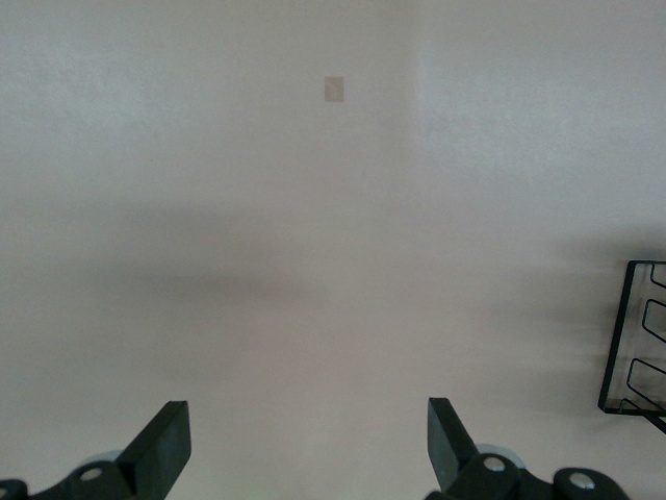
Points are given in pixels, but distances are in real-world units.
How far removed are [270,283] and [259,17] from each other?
334mm

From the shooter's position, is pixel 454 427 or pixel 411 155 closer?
pixel 454 427

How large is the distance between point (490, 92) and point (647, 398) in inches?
19.39

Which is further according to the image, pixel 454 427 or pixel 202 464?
pixel 202 464

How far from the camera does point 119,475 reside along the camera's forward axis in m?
0.103

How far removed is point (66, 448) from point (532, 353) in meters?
0.720

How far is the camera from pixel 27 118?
514 millimetres

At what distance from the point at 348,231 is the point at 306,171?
9.6 cm

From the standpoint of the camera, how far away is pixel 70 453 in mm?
624

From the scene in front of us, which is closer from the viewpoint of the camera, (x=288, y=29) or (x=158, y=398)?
(x=288, y=29)

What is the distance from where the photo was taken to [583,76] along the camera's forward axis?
19.29 inches

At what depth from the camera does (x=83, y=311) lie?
571mm

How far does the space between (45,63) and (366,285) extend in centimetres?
49.6

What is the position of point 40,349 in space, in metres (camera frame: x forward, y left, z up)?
(0.586, 0.434, -0.139)

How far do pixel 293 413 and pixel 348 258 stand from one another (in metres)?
0.249

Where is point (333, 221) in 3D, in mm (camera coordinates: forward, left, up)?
(536, 4, 44)

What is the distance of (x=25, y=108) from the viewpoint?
511mm

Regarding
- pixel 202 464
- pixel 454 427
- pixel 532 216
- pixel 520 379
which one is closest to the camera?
pixel 454 427

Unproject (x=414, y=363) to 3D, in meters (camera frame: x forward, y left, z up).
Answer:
(0.578, -0.113, -0.156)

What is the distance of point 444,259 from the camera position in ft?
1.786

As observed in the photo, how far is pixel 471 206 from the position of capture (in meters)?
0.528

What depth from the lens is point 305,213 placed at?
534 mm

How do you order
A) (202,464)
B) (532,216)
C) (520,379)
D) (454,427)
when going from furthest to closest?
(202,464), (520,379), (532,216), (454,427)
